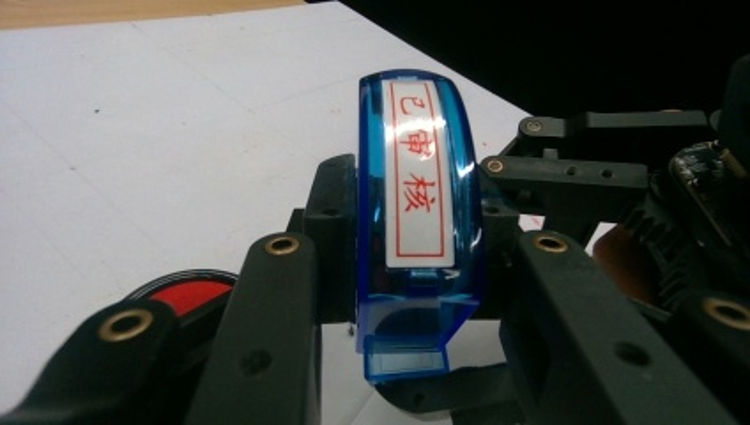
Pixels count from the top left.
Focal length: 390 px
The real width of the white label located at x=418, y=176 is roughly 0.5 in.
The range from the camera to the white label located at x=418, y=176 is 3.2 in.
